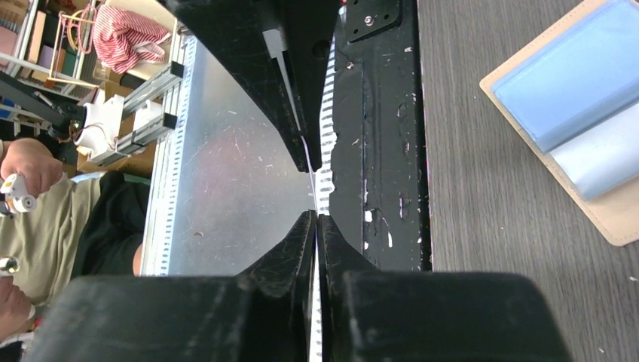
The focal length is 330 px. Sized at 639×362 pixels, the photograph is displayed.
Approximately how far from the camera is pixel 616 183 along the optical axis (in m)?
0.209

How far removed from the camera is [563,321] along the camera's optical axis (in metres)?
0.219

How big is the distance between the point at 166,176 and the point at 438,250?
21.72 inches

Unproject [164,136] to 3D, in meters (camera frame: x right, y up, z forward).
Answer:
(-0.332, 0.098, 0.688)

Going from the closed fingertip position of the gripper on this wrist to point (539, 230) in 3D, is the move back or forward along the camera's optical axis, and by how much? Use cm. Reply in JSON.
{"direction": "forward", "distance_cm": 8.8}

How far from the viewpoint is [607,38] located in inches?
8.76

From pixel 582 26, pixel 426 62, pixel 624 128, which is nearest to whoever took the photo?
pixel 624 128

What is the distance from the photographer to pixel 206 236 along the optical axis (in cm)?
51.4

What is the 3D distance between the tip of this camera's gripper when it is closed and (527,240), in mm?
183

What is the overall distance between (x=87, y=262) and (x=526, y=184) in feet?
3.170

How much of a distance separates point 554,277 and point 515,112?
0.124 meters

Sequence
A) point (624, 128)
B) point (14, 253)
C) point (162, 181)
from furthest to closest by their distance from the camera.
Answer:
point (14, 253), point (162, 181), point (624, 128)

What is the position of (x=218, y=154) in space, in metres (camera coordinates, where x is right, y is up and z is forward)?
(-0.170, 0.045, 0.536)

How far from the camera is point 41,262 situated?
0.793 metres

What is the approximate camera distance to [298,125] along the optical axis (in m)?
0.158

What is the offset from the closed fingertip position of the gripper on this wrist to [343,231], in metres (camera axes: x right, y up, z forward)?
(0.027, -0.036, 0.196)

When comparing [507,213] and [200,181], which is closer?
[507,213]

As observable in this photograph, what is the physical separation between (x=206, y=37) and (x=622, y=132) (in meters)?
0.257

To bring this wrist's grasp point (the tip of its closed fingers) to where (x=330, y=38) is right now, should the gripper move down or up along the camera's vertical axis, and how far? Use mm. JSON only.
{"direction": "up", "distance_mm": 70}

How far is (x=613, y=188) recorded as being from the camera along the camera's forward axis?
0.700ft

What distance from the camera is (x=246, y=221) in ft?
1.493

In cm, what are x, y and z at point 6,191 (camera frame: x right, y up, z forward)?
(-64.9, -2.0, 66.5)

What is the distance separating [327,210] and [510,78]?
21.4 cm

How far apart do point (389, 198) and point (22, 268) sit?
0.927 m

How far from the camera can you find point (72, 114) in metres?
0.790

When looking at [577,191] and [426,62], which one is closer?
[577,191]

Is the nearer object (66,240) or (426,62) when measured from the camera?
(426,62)
